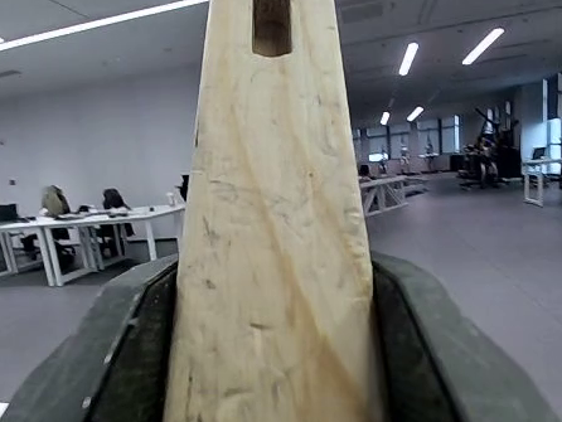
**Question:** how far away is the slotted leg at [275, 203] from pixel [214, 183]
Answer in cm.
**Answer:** about 1.4 centimetres

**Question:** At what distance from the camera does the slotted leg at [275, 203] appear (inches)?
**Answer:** about 3.3 inches

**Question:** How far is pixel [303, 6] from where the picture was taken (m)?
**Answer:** about 0.108 metres

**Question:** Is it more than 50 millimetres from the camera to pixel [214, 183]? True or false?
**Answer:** true

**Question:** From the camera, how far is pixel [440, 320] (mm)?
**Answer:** about 59 millimetres

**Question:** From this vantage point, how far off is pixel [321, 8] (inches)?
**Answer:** about 4.3 inches

